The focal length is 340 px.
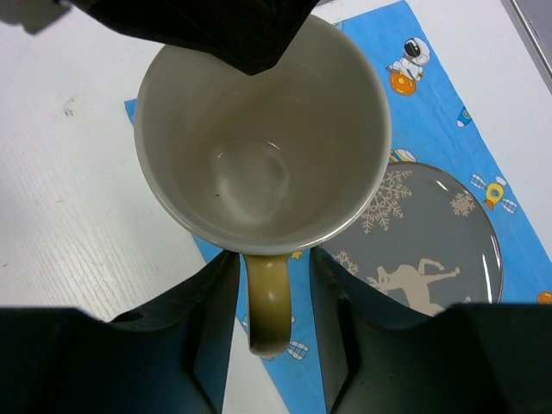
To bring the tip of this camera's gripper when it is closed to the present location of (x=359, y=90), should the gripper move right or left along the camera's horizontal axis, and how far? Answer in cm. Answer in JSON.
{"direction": "right", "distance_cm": 3.0}

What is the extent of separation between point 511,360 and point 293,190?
13.1cm

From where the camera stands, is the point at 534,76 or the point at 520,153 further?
the point at 534,76

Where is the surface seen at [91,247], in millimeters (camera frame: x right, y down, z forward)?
(-159, 37, 296)

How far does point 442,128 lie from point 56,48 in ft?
1.374

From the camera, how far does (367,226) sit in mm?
350

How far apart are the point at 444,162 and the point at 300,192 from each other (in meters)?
0.309

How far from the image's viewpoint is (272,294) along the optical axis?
0.357 feet

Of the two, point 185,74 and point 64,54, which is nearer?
point 185,74

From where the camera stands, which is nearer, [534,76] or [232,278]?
[232,278]

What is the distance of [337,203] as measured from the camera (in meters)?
0.124

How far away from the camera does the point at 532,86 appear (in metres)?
0.450

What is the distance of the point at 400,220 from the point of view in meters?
0.361

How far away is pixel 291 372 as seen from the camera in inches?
12.50

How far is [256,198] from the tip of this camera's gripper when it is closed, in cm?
2.7

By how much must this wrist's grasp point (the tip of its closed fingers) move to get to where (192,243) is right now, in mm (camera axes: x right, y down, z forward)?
(-75, 14, 168)

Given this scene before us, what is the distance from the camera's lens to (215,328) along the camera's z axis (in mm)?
95

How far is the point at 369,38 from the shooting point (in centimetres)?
40.0

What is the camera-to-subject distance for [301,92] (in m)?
0.135

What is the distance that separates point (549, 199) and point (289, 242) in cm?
47.2

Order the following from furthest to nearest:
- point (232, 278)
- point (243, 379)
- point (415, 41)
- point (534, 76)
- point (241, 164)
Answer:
1. point (534, 76)
2. point (415, 41)
3. point (243, 379)
4. point (241, 164)
5. point (232, 278)

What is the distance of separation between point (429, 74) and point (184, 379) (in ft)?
1.471

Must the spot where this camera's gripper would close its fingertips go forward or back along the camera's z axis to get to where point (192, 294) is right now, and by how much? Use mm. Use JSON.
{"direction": "back", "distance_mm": 59}

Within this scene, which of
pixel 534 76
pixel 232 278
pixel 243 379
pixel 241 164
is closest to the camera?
pixel 232 278

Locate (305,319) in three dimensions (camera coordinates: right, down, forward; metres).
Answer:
(0.032, 0.110, 0.328)

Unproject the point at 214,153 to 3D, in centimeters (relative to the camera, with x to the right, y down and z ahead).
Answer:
(-2.5, -2.3, 14.7)

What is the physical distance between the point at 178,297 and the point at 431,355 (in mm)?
66
